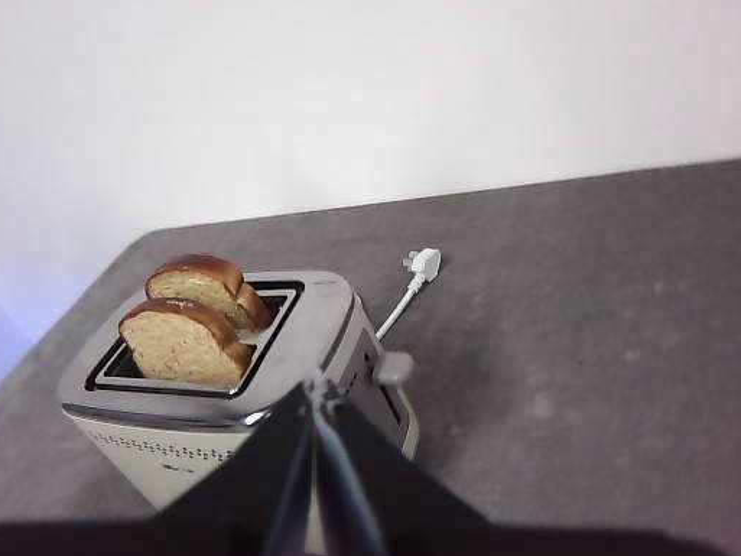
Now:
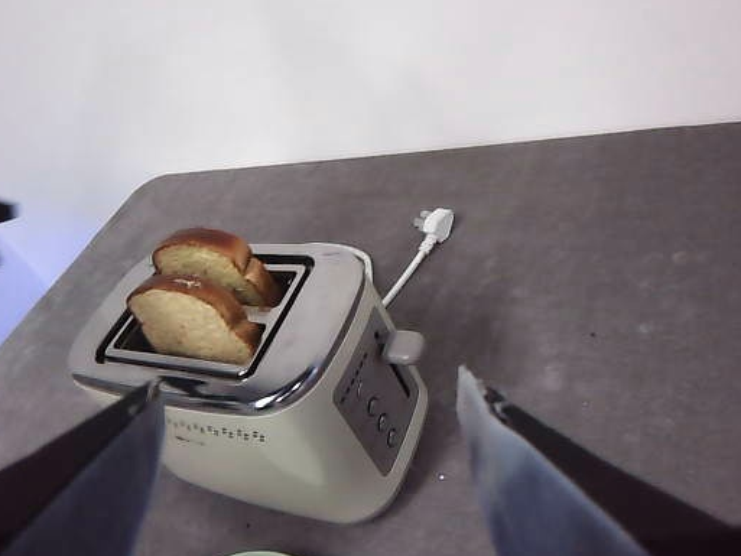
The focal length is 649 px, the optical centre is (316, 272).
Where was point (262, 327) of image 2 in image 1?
[253, 347]
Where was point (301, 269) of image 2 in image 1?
[291, 293]
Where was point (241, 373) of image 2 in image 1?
[232, 392]
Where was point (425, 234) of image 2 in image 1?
[414, 273]
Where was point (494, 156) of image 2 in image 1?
[479, 201]
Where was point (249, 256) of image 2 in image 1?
[240, 281]
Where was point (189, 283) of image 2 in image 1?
[182, 304]
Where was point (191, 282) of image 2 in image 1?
[183, 302]
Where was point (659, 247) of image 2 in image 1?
[641, 279]
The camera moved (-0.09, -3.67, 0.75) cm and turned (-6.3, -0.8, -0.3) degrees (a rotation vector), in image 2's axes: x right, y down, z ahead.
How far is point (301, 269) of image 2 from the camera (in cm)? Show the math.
Same point in image 1: (291, 293)
Lens distortion: small
Corrected for the turn = (291, 293) rotated by (6.3, 0.8, 0.3) degrees = (300, 221)
Parallax in y = 221 - 269 = -48 px
Pixels from centre = 221 - 272 = -51 px
Depth = (focal length * move down - pixels from centre * move ahead) / parallax = (649 * (-3.67) - (-51) * 0.75) / (-48) = (-2381.83 - (-38.25)) / (-48) = -2343.58 / (-48) = 48.8 cm
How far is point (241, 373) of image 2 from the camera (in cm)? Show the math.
Same point in image 1: (232, 392)
Lens distortion: small
Corrected for the turn = (232, 392) rotated by (6.3, 0.8, 0.3) degrees = (242, 319)
Parallax in y = 319 - 373 = -54 px
Pixels from centre = 319 - 272 = 47 px
Depth = (focal length * move down - pixels from centre * move ahead) / parallax = (649 * (-3.67) - 47 * 0.75) / (-54) = (-2381.83 - 35.25) / (-54) = -2417.08 / (-54) = 44.8 cm
